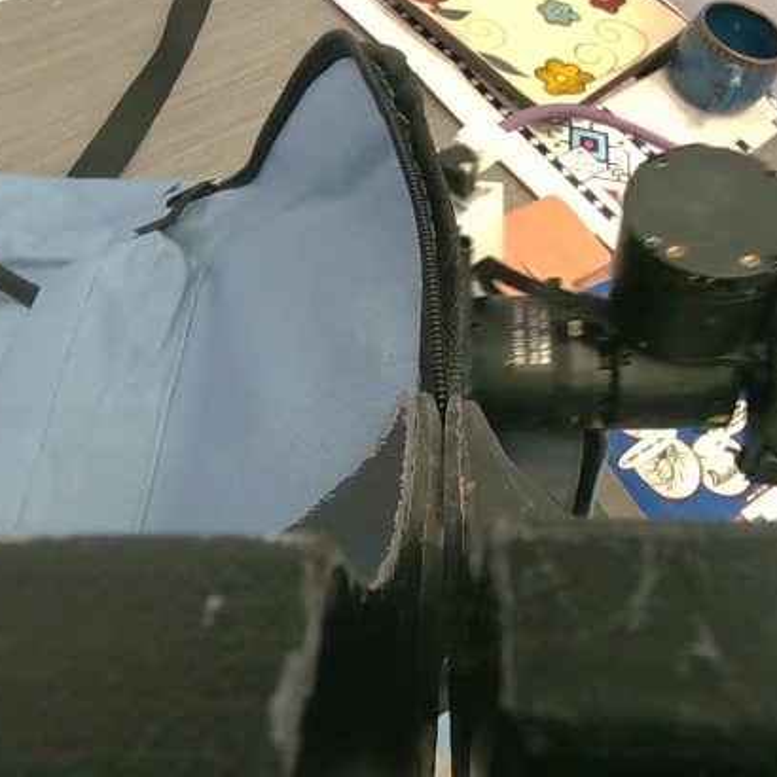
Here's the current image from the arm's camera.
Tell me how wide the mug located at (732, 54) is. Tell me briefly.
Answer:
I'd put it at 8.5 centimeters.
Would you say the mug located at (732, 54) or the bag located at (135, 340) is farther from the camera? Tell me briefly.
Answer:
The mug sits farther back.
